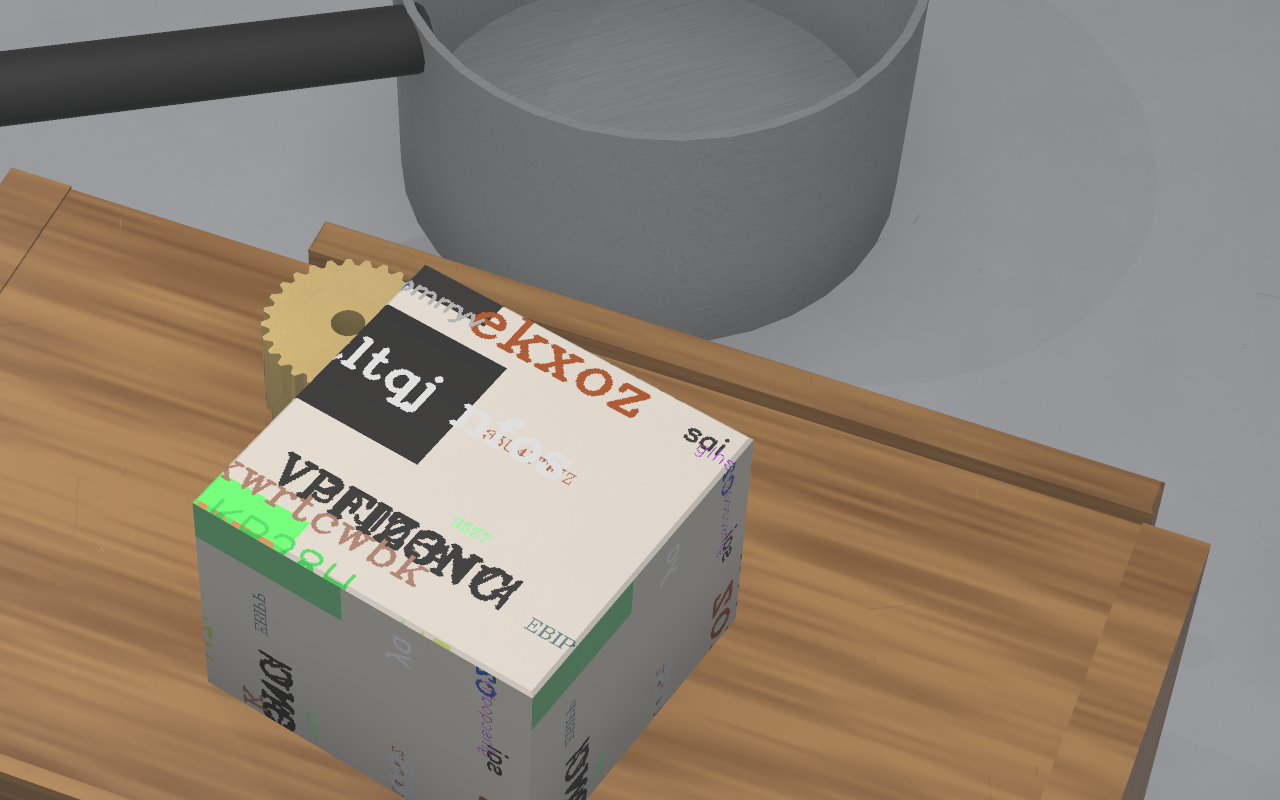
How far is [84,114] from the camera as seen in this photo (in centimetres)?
106.4

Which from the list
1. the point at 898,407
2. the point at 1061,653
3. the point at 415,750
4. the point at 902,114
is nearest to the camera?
the point at 415,750

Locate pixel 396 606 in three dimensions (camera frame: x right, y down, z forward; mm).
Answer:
(-47, 40, 702)

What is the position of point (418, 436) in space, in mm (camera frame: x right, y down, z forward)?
(-45, 7, 730)

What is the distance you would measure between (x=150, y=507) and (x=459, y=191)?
34.9 cm

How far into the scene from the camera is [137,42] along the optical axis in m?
1.07

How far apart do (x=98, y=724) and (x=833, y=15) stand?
533mm

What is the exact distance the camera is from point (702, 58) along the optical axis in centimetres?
122.4

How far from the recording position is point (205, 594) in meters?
0.74

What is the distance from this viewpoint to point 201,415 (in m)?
0.81

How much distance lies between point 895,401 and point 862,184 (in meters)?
0.16

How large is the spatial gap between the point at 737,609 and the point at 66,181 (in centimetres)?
46.4

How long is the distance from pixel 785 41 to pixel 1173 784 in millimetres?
317

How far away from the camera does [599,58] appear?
122.2 cm

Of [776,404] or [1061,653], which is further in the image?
[776,404]

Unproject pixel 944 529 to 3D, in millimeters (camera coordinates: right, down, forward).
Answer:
(68, 29, 800)

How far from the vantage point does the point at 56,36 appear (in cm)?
122.4

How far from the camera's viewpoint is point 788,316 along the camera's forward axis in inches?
45.46

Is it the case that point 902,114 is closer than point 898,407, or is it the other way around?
point 898,407

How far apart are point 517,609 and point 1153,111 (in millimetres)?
572

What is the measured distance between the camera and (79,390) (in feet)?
2.68

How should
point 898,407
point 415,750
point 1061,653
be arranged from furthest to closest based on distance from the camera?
point 898,407, point 1061,653, point 415,750
